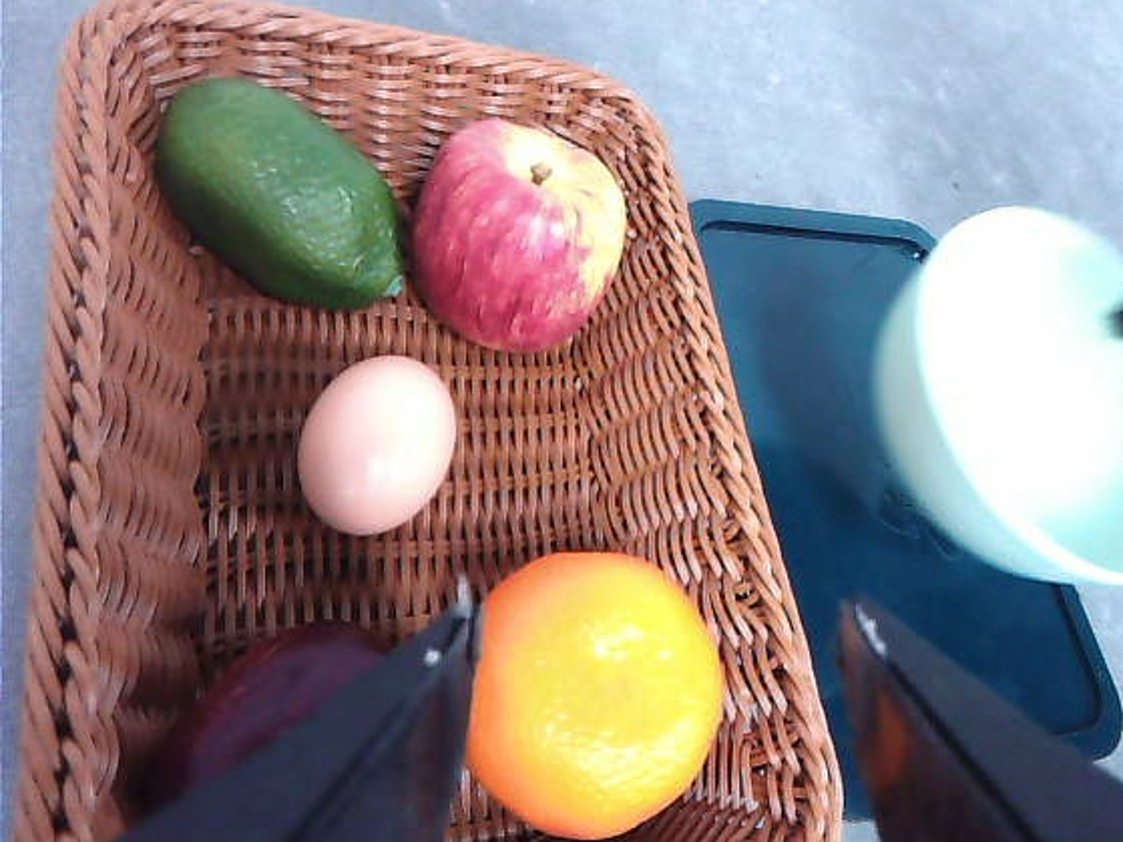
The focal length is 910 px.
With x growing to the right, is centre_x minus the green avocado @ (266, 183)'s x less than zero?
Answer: no
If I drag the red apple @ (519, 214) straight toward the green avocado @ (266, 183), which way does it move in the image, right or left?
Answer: left
